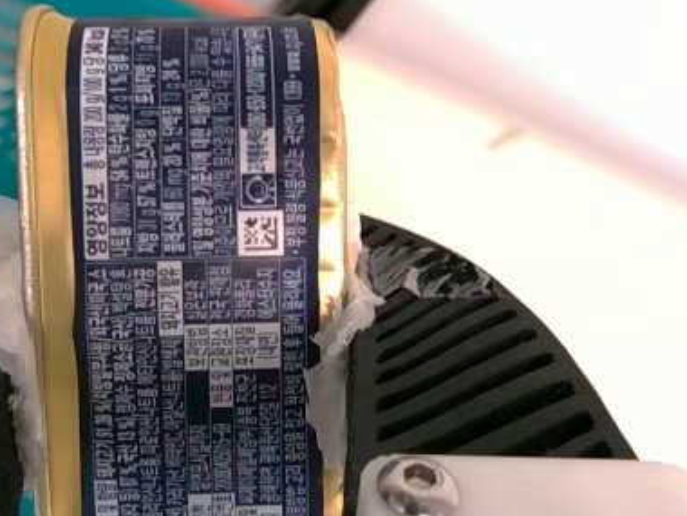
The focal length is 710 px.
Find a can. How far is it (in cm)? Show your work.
Location: (199, 286)
Opposite edges: (25, 295), (350, 283)
Apparent span = sqrt((350 - 25)^2 + (295 - 283)^2) = 325 px
True span: about 4.6 cm
Depth = focal length * true span / apparent span = 710 * 4.6 / 325 = 10.0 cm
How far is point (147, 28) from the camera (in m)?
0.10
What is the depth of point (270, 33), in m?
0.10
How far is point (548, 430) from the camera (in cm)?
7.9
